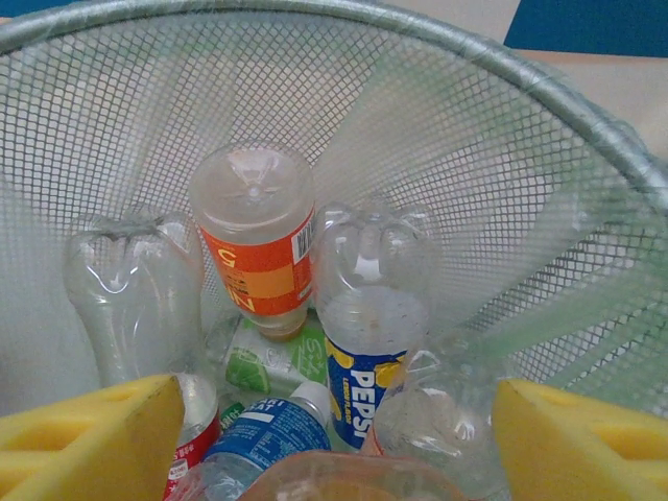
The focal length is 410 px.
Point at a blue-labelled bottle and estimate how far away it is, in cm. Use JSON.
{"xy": [374, 256], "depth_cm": 18.2}
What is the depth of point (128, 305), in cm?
18.0
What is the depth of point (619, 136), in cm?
11.6
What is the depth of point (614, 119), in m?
0.119
